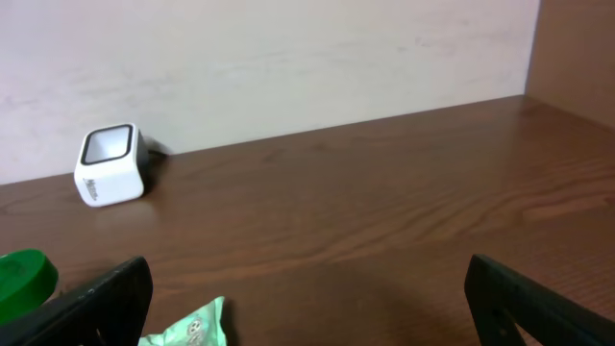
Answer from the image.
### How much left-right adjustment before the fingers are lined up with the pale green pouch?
Probably 8.9 cm left.

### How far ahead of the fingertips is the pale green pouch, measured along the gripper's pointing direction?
Looks like 10.1 cm.

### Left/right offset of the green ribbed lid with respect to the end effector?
For the green ribbed lid: 21.4 cm left.

